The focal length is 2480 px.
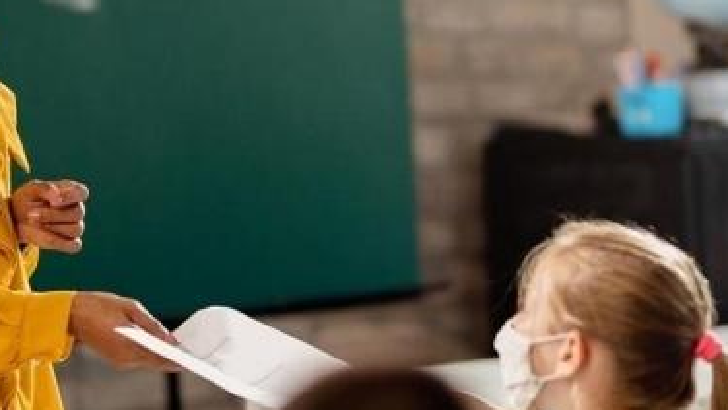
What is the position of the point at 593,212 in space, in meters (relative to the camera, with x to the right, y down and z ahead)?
(0.51, 0.02, 5.63)

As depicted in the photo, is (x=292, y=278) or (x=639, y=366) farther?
(x=292, y=278)

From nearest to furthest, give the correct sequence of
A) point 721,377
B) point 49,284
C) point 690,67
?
1. point 721,377
2. point 49,284
3. point 690,67

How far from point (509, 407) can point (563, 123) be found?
10.9 feet

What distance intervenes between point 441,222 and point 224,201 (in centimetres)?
82

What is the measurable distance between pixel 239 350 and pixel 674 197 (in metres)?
2.82

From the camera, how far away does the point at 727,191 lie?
218 inches

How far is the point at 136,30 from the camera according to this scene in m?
5.14

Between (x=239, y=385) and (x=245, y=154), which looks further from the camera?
(x=245, y=154)

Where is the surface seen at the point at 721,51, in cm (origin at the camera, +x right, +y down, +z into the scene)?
(84, -36, 589)

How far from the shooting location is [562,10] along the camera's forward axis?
6150 mm

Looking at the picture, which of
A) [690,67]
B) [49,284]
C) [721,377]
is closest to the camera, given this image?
[721,377]

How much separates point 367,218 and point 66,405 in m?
0.79

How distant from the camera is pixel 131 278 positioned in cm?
507

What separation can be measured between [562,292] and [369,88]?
9.41 feet

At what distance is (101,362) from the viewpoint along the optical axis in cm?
533

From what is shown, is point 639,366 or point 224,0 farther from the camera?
point 224,0

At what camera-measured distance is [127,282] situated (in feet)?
16.6

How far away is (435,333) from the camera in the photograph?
593 centimetres

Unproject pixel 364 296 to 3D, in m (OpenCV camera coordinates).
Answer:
(0.00, 0.20, 5.45)

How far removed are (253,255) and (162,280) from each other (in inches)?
9.9

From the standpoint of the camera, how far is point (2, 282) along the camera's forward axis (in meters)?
2.96

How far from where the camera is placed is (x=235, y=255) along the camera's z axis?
5.26m
